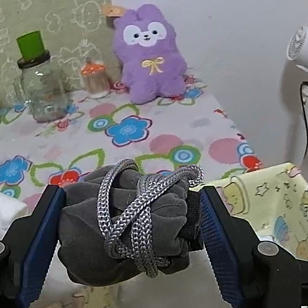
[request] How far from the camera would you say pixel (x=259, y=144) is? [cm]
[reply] 90.5
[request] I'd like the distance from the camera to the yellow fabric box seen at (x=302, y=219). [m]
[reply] 0.221
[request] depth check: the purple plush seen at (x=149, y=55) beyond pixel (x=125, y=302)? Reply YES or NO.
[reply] YES
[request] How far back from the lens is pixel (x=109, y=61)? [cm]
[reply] 67.4
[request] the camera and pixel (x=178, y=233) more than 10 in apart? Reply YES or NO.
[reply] NO
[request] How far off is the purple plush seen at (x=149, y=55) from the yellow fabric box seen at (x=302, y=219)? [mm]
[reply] 440
